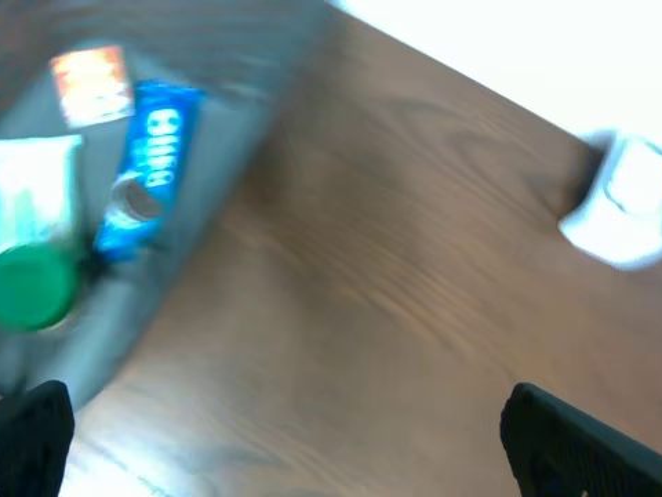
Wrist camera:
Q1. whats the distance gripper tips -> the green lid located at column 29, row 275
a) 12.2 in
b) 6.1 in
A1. a)

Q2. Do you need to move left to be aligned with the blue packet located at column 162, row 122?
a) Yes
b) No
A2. a)

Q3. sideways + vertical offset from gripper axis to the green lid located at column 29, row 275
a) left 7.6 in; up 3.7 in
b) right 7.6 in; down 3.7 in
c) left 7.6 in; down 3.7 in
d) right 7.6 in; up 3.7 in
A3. c)

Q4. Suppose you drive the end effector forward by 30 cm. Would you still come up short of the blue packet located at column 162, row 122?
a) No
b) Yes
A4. b)

